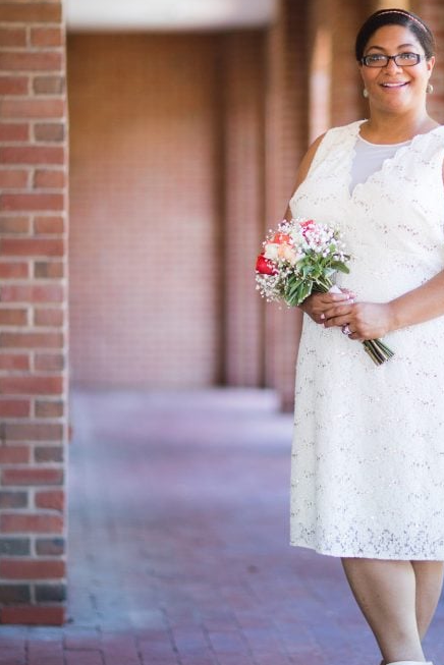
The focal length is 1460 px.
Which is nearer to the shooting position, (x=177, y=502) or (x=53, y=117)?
(x=53, y=117)

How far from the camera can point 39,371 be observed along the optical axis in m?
5.42

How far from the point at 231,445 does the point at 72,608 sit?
5.65 m

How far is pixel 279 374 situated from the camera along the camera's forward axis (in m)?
14.0

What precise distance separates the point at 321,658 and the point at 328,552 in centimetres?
113

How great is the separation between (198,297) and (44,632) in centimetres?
1162

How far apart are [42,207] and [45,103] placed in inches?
15.1

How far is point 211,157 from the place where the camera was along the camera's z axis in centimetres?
1702

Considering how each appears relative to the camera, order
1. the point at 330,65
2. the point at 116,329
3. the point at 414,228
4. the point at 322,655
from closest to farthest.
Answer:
the point at 414,228, the point at 322,655, the point at 330,65, the point at 116,329

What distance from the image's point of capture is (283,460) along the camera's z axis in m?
10.5

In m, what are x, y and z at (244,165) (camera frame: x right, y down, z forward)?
(0.26, -1.93, 16.85)

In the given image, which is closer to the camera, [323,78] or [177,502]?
[177,502]

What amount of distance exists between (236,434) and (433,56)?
8.23m

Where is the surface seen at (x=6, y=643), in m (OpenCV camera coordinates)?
(-0.76, 1.10, 5.21)

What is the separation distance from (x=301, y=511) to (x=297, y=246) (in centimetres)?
76

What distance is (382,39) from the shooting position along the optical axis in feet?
13.0

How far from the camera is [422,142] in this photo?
3991mm

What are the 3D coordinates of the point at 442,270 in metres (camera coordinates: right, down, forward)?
(0.60, -0.17, 3.95)

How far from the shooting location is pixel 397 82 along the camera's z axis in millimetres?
3970

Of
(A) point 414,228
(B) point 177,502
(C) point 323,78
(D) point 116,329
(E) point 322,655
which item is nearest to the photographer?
(A) point 414,228

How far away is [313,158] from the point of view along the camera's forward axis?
4.21m

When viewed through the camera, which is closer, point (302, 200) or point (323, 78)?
point (302, 200)

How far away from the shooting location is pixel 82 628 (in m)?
5.43
